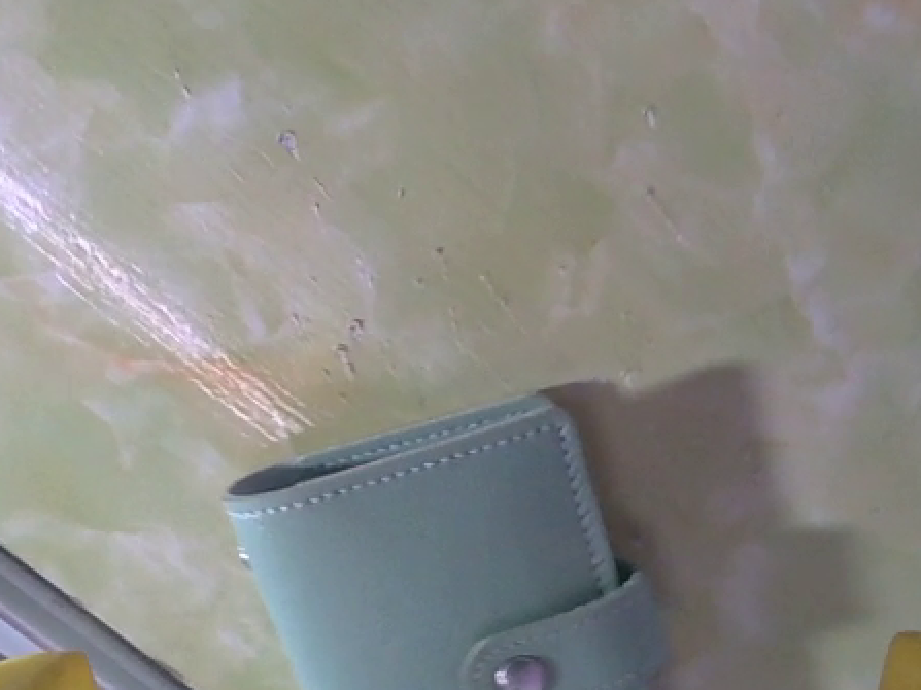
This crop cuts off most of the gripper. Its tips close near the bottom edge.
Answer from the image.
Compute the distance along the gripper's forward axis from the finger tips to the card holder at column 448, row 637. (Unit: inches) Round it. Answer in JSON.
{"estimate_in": 2}

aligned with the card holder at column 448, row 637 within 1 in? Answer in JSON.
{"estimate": false}

